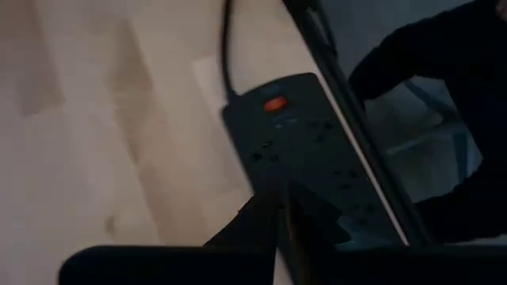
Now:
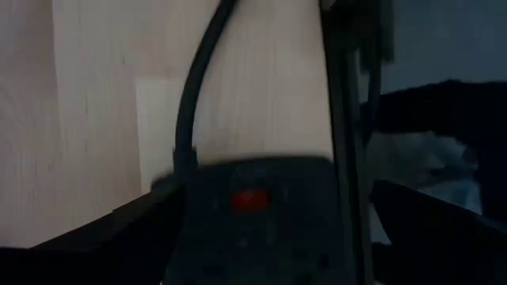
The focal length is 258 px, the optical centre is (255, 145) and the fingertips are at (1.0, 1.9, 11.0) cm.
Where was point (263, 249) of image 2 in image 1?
[293, 128]
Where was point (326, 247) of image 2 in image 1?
[326, 117]
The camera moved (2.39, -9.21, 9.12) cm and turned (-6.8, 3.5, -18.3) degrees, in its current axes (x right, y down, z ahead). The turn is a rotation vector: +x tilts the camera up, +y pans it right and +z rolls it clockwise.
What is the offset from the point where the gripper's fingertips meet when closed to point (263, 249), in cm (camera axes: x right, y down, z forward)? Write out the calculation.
Match in image 1: (293, 128)
Lens distortion: small
Corrected for the turn = (293, 128) rotated by (6.8, -3.5, 18.3) degrees = (286, 108)
Shift in y = 108 - 249 = -141 px
Pixels from centre = 108 - 145 = -37 px
Depth = (focal length * move down - pixels from centre * move ahead) / shift = (258 * (-9.21) - (-37) * 9.12) / (-141) = (-2376.18 - (-337.44)) / (-141) = -2038.74 / (-141) = 14.5 cm
Right of the camera = (x - centre x) * depth / focal length = (263 - 255) * 14.5 / 258 = 0.4 cm
Down from the camera = (y - centre y) * depth / focal length = (249 - 145) * 14.5 / 258 = 5.8 cm
From the fingertips = (right, down, depth) - fingertips = (0.4, 5.8, 14.5) - (1.0, 1.9, 11.0) = (-0.6, 3.9, 3.5) cm
Between the fingers? no
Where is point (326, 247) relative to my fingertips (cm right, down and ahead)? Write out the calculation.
Match in image 1: (326, 117)
Lens distortion: small
Corrected for the turn = (326, 117) rotated by (6.8, -3.5, 18.3) degrees = (320, 108)
Shift in y = 108 - 247 = -139 px
Pixels from centre = 108 - 145 = -37 px
Depth = (focal length * move down - pixels from centre * move ahead) / shift = (258 * (-9.21) - (-37) * 9.12) / (-139) = (-2376.18 - (-337.44)) / (-139) = -2038.74 / (-139) = 14.7 cm
Right of the camera = (x - centre x) * depth / focal length = (326 - 255) * 14.7 / 258 = 4.0 cm
Down from the camera = (y - centre y) * depth / focal length = (247 - 145) * 14.7 / 258 = 5.8 cm
From the fingertips = (right, down, depth) - fingertips = (4.0, 5.8, 14.7) - (1.0, 1.9, 11.0) = (3.0, 3.9, 3.7) cm
Between the fingers? no
